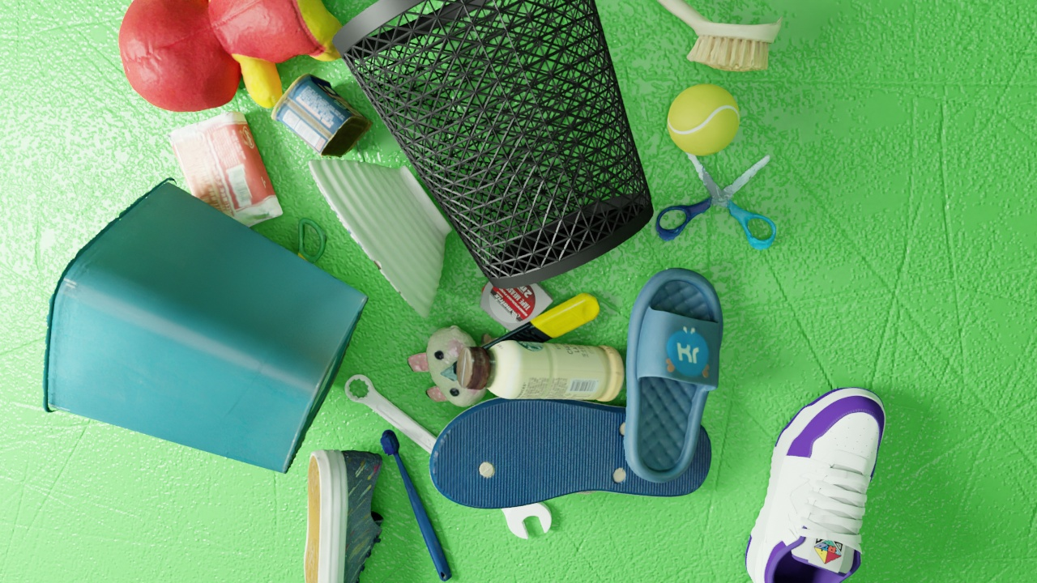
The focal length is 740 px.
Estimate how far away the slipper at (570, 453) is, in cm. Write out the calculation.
Edge pixels: (429, 455), (710, 455)
Physical size across the view ≈ 29.3 cm
Size in pixels = 710 - 429 = 281 px
Distance = focal length × physical size / size in pixels = 740 × 29.3 / 281 = 77.2 cm
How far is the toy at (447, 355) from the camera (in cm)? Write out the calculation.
Edge pixels: (431, 334), (475, 404)
Physical size across the view ≈ 8.5 cm
Size in pixels = √((475 - 431)² + (404 - 334)²) = 83 px
Distance = focal length × physical size / size in pixels = 740 × 8.5 / 83 = 75.8 cm
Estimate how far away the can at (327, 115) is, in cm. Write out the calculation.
Edge pixels: (287, 89), (355, 142)
Physical size across the view ≈ 8.2 cm
Size in pixels = √((355 - 287)² + (142 - 89)²) = 86 px
Distance = focal length × physical size / size in pixels = 740 × 8.2 / 86 = 70.6 cm
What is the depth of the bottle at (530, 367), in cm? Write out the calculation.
Edge pixels: (456, 368), (624, 373)
Physical size across the view ≈ 16.3 cm
Size in pixels = √((624 - 456)² + (373 - 368)²) = 168 px
Distance = focal length × physical size / size in pixels = 740 × 16.3 / 168 = 71.8 cm
